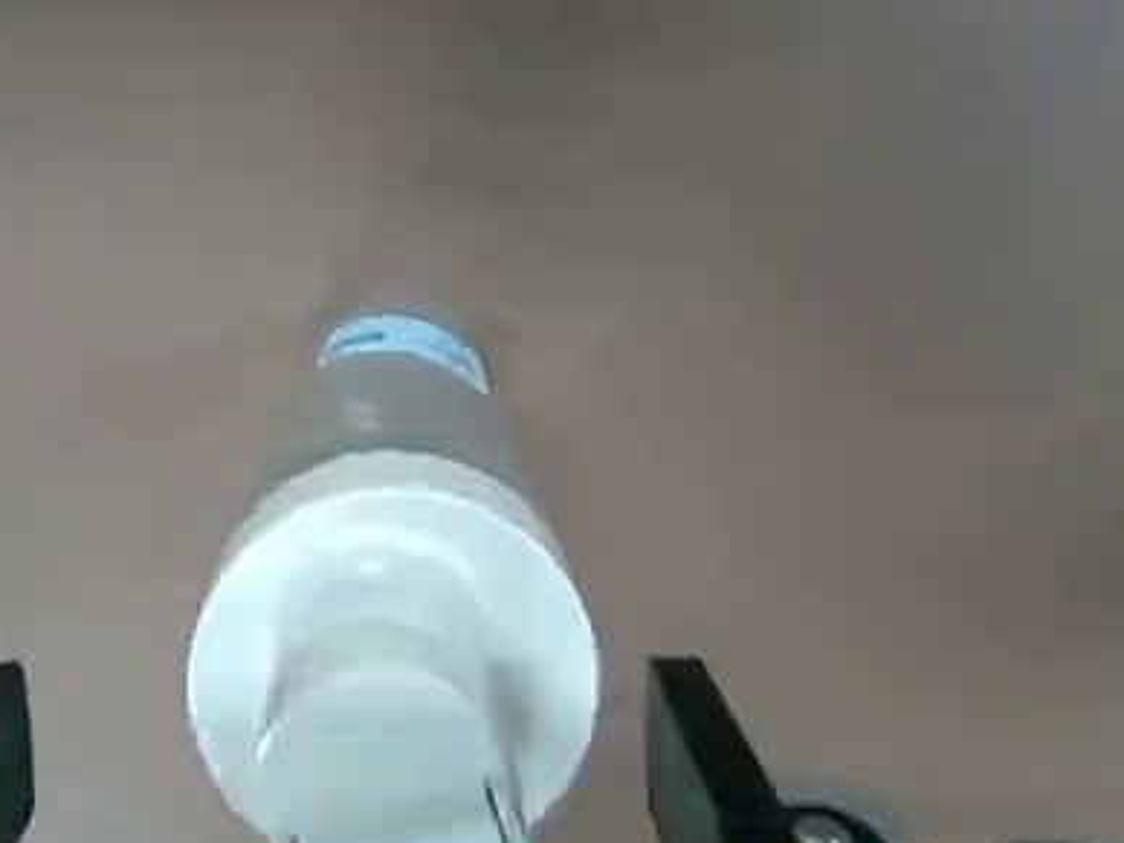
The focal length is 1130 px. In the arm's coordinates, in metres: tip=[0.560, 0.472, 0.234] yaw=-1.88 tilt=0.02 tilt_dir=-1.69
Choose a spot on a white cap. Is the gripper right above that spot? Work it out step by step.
White cap: at (392, 670)
Where the gripper would land: (348, 675)
Error right in the picture ≈ 0.007 m
Error up in the picture ≈ 0.016 m
Picture right, in the arm's axes = (cos(yaw), sin(yaw)) = (cos(-1.88), sin(-1.88)) = (-0.304, -0.953)
Picture up, in the arm's axes = (-sin(yaw), cos(yaw)) = (0.953, -0.304)
Move = error right × picture right + error up × picture up = 0.007 × (-0.304, -0.953) + 0.016 × (0.953, -0.304) = (0.013, -0.012) m
New position = tip + move = (0.560, 0.472) + (0.013, -0.012) = (0.573, 0.460) m
Length of the move = √(0.013² + (-0.012)²) = 0.018 m
Lined up (within 0.02 m)? 0.018 < 0.02, so yes
